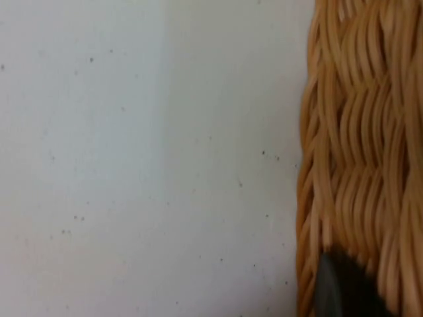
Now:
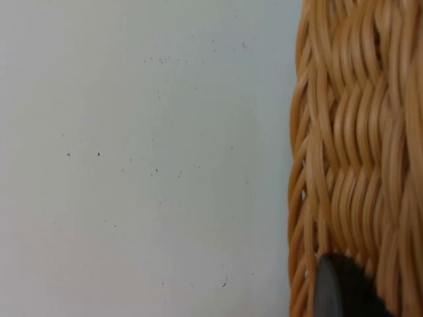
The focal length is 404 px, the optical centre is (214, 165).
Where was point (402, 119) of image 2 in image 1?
moved
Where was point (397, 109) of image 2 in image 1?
moved
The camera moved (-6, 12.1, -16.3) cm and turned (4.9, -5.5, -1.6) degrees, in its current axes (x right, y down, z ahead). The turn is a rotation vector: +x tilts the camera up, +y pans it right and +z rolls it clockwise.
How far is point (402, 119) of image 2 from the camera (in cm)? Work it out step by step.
Same point in image 1: it moved, so can't triangulate
Depth ≈ 9.5 cm
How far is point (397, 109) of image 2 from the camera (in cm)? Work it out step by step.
Same point in image 1: it moved, so can't triangulate
Depth ≈ 9.6 cm
